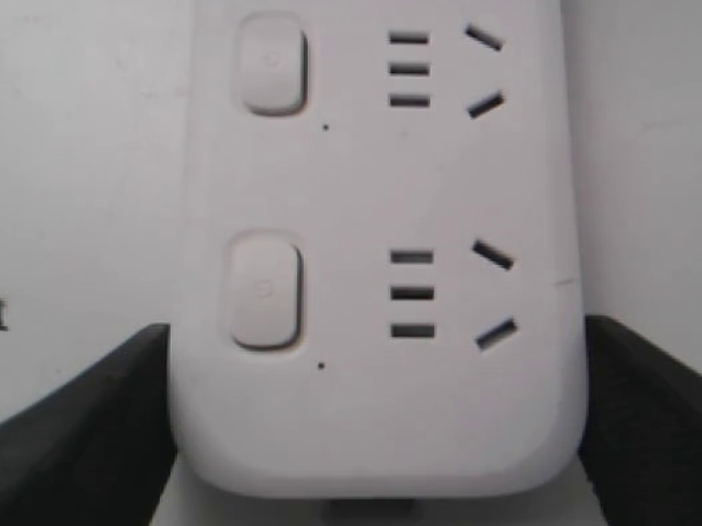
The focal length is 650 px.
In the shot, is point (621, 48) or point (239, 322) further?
point (621, 48)

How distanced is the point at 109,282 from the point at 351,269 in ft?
0.194

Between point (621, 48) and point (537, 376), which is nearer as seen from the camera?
point (537, 376)

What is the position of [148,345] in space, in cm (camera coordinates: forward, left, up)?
(11.1, 3.4, -1.4)

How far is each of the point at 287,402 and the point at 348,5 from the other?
68 millimetres

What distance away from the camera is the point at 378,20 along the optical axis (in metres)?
0.113

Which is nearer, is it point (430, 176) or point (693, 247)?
point (430, 176)

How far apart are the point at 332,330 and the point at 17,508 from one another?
0.153 feet

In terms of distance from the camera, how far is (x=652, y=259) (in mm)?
144

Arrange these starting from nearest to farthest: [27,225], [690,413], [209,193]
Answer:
1. [690,413]
2. [209,193]
3. [27,225]

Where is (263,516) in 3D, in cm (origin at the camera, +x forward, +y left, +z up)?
(13.1, 1.7, -4.8)

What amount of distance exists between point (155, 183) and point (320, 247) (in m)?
0.054

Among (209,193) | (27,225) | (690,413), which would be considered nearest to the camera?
(690,413)

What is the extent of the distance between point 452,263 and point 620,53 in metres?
0.083

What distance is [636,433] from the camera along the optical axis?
0.099 m

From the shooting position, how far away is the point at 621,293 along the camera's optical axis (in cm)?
14.2

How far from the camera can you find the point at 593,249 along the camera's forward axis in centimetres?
14.4

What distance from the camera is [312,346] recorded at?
0.336ft

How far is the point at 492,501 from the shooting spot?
13.3cm

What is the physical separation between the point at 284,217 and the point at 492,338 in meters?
0.038

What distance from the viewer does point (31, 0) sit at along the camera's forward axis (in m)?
0.147

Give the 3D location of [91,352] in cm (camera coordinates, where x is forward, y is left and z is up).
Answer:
(13.5, 5.2, -1.8)

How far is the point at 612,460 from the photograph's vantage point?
0.352 ft
